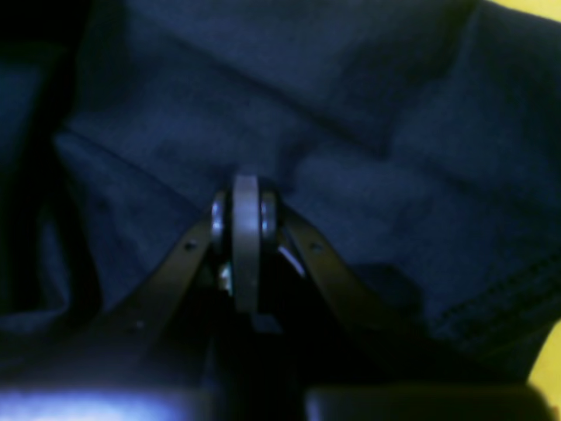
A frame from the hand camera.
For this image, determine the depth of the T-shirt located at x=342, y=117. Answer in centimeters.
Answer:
The camera is 12.3 centimeters from the T-shirt located at x=342, y=117.
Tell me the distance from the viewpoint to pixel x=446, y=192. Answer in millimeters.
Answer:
The camera is 120 millimeters from pixel x=446, y=192.
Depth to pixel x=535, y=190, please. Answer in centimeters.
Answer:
It's 11.6 centimeters away.
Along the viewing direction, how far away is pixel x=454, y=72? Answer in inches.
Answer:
4.8 inches.
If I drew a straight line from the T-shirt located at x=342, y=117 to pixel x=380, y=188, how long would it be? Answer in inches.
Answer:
It comes to 1.2 inches.
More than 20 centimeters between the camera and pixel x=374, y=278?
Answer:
No
